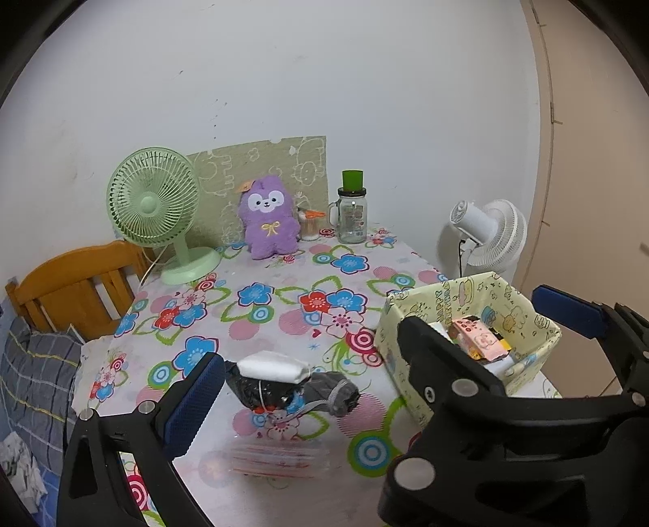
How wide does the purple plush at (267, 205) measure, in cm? 12.5 centimetres wide.
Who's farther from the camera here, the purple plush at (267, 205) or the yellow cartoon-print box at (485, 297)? The purple plush is farther.
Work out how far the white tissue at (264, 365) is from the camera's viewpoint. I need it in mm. Depth: 241 millimetres.
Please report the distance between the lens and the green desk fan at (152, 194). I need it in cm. The camera is 36.7 centimetres from the green desk fan at (152, 194).
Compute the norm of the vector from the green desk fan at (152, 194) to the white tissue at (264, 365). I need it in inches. 15.3 inches
